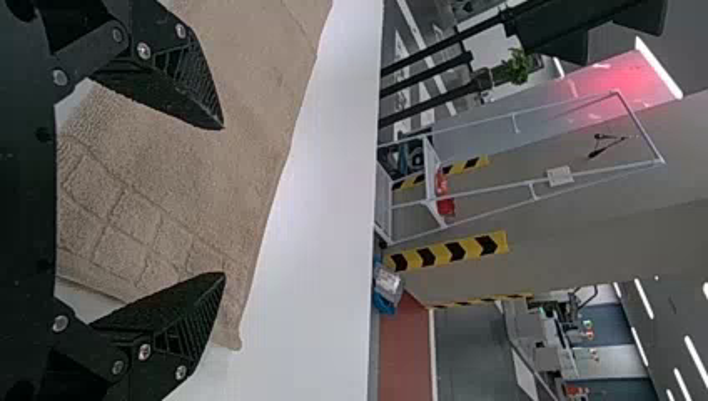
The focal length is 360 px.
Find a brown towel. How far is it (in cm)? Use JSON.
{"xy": [167, 184], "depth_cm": 25.3}
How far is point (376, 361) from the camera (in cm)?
210.5
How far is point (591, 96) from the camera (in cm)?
215.7
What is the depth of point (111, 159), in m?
0.219
